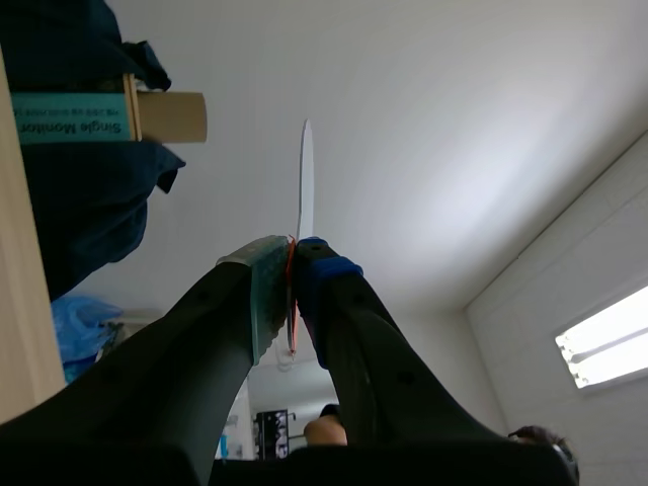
[request] Tell me the distance from the viewpoint to the spot at pixel (151,233). (in centimetres) No need to be exact.
[reply] 148cm
[request] Do you think the spot at pixel (13,318) or the spot at pixel (578,274) is closer to the camera?
[reply] the spot at pixel (13,318)
[request] please estimate depth for the spot at pixel (118,99)
(in centimetres) No need to be exact.
[reply] 55cm
[request] depth from camera for the spot at pixel (186,259)
(in centimetres) No need to be exact.
[reply] 167cm
[request] For this image, determine the depth of the spot at pixel (275,59). (in centimetres) No need to be exact.
[reply] 98cm
